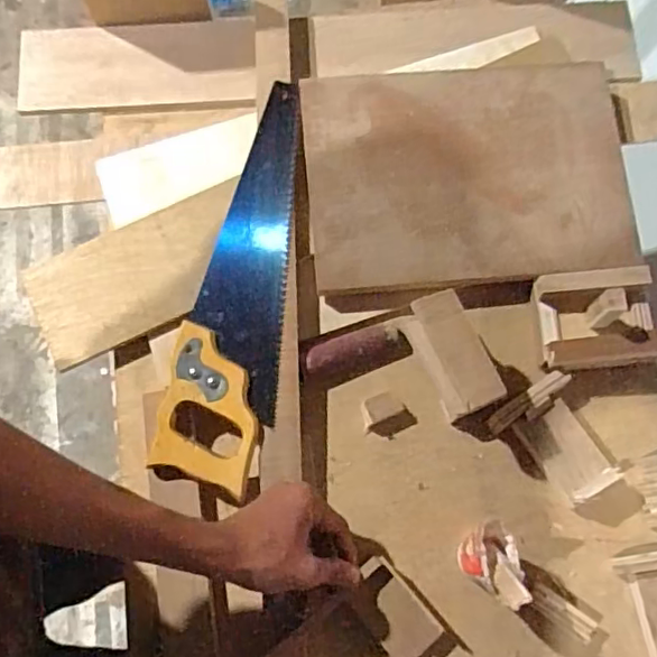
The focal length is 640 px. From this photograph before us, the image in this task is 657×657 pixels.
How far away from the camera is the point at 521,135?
66.0 centimetres

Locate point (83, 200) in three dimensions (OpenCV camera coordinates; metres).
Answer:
(-0.261, -0.137, 0.689)

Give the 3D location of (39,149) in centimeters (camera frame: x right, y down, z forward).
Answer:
(-31.4, -19.4, 70.4)

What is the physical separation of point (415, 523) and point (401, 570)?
1.72 inches

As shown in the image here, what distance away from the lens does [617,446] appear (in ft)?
1.997

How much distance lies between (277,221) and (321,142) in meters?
0.095

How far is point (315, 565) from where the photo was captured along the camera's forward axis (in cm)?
49.8

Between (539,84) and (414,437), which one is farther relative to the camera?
(539,84)

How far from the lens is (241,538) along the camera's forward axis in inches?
18.68

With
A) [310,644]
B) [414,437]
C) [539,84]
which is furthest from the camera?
[539,84]

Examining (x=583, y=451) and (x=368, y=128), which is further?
(x=368, y=128)

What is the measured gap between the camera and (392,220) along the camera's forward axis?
640mm

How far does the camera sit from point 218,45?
28.58 inches

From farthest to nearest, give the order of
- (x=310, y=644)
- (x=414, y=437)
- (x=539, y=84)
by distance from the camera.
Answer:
1. (x=539, y=84)
2. (x=414, y=437)
3. (x=310, y=644)

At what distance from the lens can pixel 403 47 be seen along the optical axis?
28.56 inches

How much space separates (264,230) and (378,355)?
0.166 meters

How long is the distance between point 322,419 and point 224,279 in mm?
167

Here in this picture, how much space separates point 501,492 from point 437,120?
37.3 centimetres

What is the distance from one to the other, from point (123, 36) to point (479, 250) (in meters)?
0.472

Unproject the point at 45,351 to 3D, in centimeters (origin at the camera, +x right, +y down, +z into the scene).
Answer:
(-65.3, 5.3, 147.4)

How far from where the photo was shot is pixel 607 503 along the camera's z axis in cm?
58.4

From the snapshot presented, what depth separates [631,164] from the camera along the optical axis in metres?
1.191
